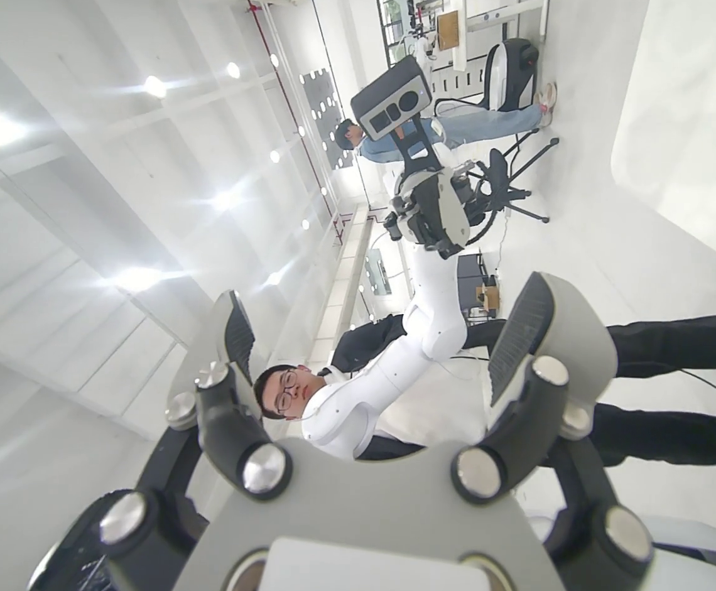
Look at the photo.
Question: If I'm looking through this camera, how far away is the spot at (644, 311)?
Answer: 1328 mm.

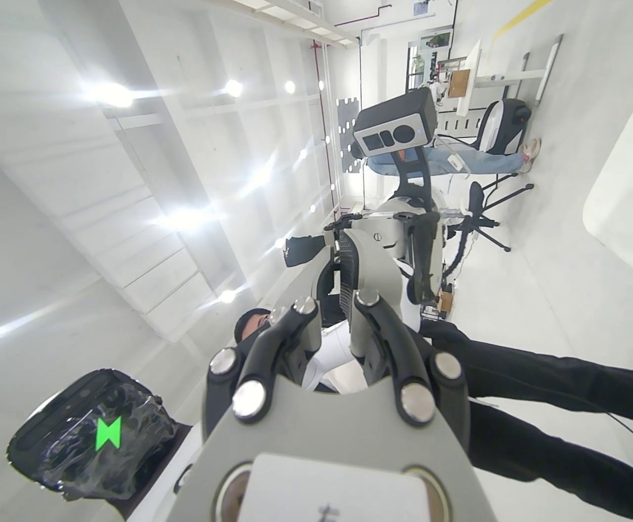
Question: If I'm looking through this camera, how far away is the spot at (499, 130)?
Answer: 2182 mm.

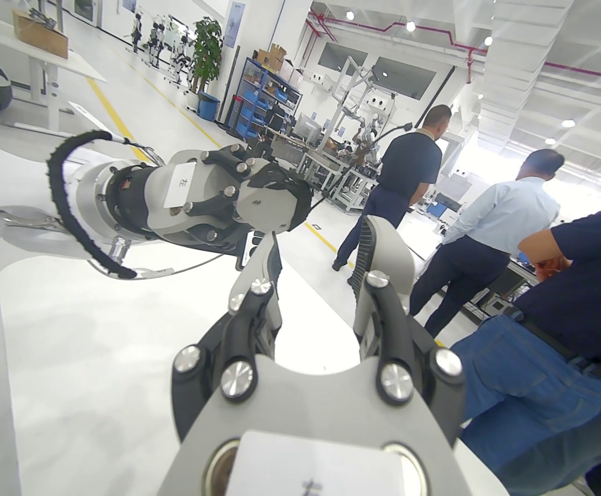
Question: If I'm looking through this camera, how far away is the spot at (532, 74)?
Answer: 3370 mm.

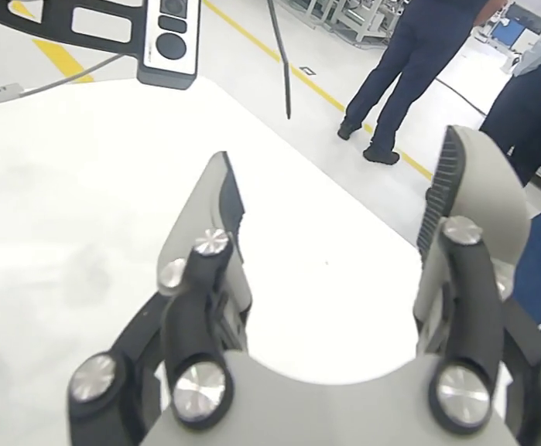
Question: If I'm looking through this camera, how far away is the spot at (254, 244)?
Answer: 544 mm.

